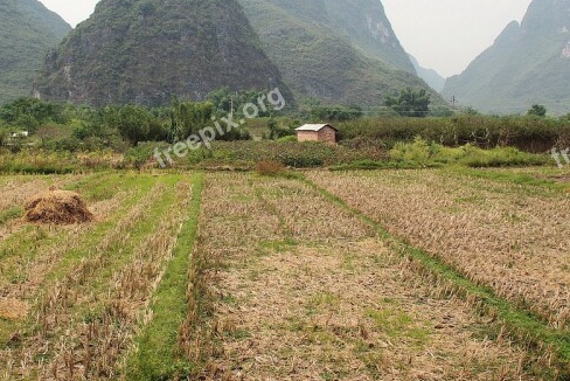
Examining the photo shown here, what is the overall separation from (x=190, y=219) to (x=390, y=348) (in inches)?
243

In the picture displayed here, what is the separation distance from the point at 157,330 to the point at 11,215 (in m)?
7.08

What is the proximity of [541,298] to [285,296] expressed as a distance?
307 centimetres

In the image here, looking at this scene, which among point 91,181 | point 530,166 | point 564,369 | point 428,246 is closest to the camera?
point 564,369

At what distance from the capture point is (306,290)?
6.60 m

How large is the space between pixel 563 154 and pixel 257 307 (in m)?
27.3

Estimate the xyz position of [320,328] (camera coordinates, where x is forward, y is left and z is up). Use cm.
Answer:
(542, -37, -148)

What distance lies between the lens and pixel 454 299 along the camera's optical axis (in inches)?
250

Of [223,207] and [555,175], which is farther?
[555,175]

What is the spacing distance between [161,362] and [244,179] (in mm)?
13520

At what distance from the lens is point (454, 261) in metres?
7.71

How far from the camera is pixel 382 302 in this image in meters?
6.29

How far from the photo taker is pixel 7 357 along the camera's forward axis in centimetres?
436

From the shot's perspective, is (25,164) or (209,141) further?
(209,141)

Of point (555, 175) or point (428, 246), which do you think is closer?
point (428, 246)

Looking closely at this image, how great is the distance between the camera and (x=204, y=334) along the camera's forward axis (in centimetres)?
506

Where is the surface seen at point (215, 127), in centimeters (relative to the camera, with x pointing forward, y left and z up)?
(3281, 473, 425)

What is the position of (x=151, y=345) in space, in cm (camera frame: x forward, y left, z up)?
(459, 126, -144)

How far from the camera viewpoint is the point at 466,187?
16.1 m

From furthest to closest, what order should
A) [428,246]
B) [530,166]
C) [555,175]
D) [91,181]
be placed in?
[530,166]
[555,175]
[91,181]
[428,246]

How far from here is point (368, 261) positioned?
805 centimetres

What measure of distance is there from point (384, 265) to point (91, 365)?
482cm

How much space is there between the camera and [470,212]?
11798 mm
